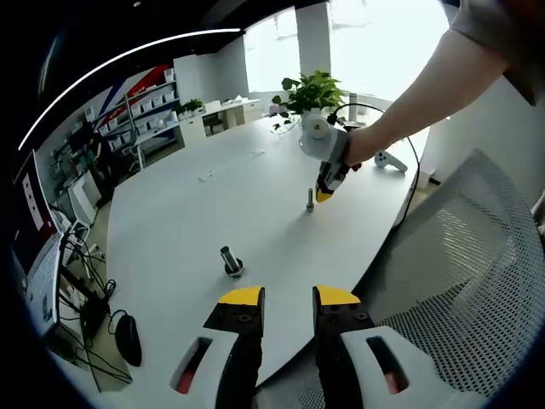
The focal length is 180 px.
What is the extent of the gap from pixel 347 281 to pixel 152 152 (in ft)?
18.458

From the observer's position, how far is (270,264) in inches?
12.72

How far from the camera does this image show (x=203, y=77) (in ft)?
13.295

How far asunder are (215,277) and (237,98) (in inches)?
153.48

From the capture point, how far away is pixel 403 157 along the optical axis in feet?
2.119

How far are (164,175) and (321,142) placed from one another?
2.530 feet

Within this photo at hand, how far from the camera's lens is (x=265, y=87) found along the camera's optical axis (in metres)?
3.394

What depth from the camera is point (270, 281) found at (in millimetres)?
295

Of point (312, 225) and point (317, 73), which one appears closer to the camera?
point (312, 225)

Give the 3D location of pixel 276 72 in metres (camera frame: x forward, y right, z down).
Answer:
(2.965, -0.215, -2.790)

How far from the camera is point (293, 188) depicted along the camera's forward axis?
1.661 ft

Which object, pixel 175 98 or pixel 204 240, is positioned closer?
pixel 204 240

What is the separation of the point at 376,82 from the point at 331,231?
2.523 metres

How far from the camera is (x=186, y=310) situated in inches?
9.73

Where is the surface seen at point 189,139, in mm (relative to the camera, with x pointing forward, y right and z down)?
(2555, -1631, -1133)

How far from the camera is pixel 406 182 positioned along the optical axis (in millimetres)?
495
